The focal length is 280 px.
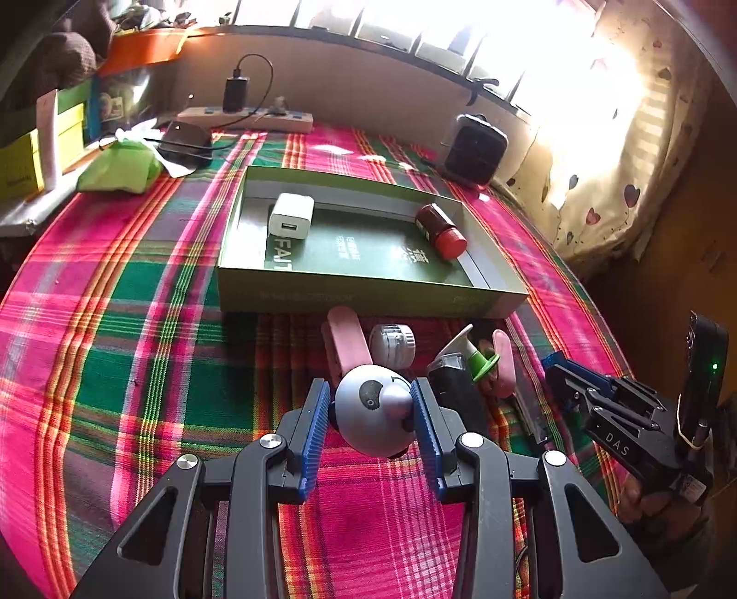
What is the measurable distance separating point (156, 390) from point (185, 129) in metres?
0.385

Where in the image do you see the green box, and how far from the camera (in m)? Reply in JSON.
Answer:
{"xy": [294, 253], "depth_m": 0.209}

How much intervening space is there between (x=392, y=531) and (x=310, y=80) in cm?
72.3

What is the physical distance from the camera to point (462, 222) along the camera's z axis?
30.4 centimetres

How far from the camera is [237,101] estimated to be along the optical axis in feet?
1.185

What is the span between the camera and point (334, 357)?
0.158 metres

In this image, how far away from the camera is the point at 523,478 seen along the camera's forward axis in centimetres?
6.2

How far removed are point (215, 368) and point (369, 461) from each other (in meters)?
0.096

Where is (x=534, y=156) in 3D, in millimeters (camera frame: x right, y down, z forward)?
(440, -413, 572)

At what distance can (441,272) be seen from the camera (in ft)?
0.844

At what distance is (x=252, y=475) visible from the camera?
0.201 ft

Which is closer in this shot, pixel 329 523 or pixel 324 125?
pixel 329 523

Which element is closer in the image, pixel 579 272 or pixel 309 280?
pixel 309 280

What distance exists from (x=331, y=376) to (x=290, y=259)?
97 millimetres

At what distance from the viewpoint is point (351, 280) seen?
16.1cm

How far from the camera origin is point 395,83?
48.4 cm

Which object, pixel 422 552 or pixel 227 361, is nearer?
pixel 422 552

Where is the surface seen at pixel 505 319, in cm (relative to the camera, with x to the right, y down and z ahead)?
(13.2, 0.6, 24.8)
